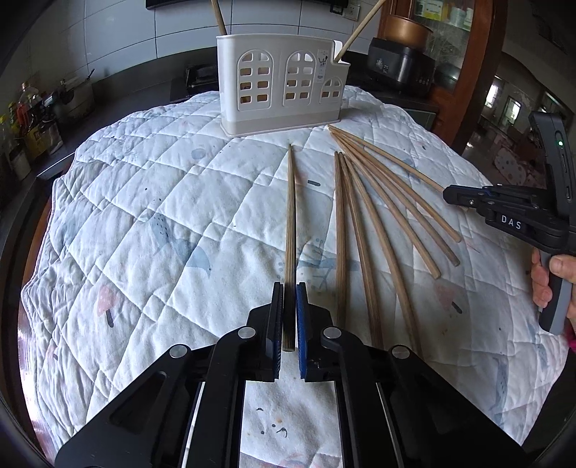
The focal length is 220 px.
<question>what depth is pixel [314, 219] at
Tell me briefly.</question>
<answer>The distance between the lens and pixel [314, 219] is 19.0 centimetres.</answer>
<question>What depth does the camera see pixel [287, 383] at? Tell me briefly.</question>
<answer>Along the camera's viewing axis, pixel [287, 383] is 10.7 centimetres out.</answer>
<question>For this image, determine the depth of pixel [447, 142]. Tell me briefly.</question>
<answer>In camera coordinates, pixel [447, 142] has a depth of 84.0 centimetres.</answer>
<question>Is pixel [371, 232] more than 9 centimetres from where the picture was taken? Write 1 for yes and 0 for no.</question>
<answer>1</answer>
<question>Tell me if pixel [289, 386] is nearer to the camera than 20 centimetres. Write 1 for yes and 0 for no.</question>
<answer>1</answer>
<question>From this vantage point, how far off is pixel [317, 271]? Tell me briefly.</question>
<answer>The range from the camera to pixel [317, 271] is 15.8 centimetres.</answer>
